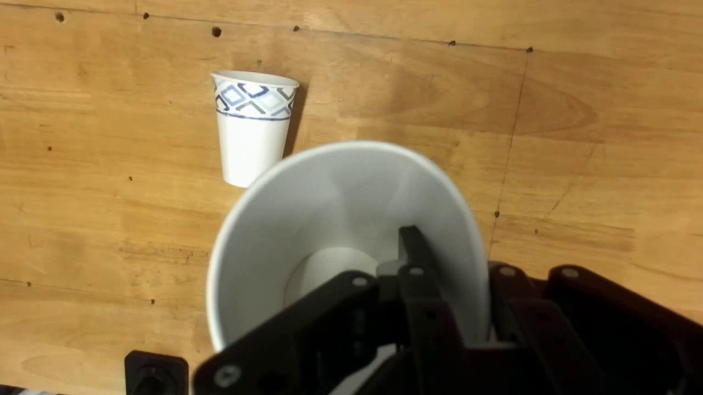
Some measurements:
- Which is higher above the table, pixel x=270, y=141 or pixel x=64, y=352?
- pixel x=270, y=141
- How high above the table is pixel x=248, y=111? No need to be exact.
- 7 cm
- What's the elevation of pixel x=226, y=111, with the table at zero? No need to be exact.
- 6 cm
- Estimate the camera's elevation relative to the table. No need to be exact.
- 40 cm
